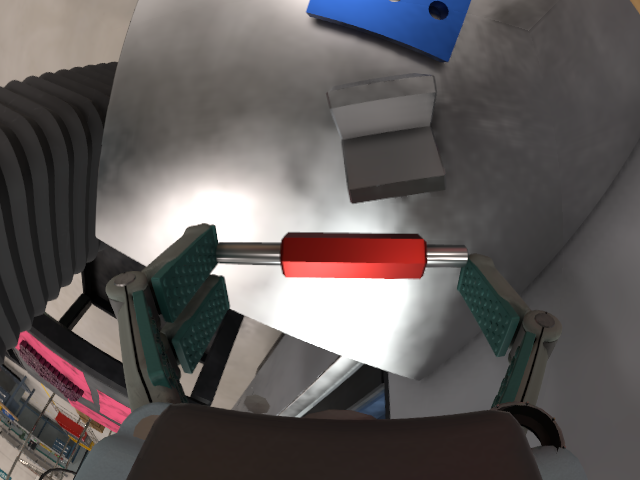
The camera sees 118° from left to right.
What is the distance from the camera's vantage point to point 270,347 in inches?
71.18

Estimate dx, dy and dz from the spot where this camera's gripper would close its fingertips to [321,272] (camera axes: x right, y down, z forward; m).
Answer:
(-0.009, -0.002, -0.006)

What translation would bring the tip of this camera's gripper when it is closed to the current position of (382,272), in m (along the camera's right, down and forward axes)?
(0.016, -0.002, -0.008)

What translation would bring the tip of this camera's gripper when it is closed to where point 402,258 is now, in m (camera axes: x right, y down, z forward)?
(0.024, -0.008, -0.012)

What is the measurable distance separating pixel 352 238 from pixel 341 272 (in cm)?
1.5

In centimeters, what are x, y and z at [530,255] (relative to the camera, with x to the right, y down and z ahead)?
(14.9, 1.1, 18.4)

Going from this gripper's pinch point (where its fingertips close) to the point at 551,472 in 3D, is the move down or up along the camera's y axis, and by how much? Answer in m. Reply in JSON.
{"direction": "down", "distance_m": 0.018}

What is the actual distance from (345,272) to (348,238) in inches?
0.55

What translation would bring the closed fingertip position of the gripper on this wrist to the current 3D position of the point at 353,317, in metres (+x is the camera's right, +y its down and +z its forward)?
(0.016, 0.043, 0.097)

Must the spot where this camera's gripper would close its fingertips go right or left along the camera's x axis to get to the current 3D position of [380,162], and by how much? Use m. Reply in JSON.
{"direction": "right", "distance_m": 0.018}

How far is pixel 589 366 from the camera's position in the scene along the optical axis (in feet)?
0.399

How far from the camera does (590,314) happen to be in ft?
0.448

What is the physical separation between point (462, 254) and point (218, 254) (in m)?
0.105

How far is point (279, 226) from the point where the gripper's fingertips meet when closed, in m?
0.074

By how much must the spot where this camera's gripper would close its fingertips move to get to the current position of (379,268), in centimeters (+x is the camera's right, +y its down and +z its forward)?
(1.5, -0.4, -0.9)

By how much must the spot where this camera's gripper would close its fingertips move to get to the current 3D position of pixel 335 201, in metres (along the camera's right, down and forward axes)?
(0.000, -0.038, 0.048)

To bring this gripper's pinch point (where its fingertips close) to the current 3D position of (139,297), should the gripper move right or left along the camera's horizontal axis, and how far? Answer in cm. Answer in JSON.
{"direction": "left", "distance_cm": 6.1}

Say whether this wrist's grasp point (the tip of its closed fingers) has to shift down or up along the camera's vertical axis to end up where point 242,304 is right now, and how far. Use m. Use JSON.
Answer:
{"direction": "down", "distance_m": 0.035}

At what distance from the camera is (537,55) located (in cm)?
11.9

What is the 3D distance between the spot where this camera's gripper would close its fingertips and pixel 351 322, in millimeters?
112
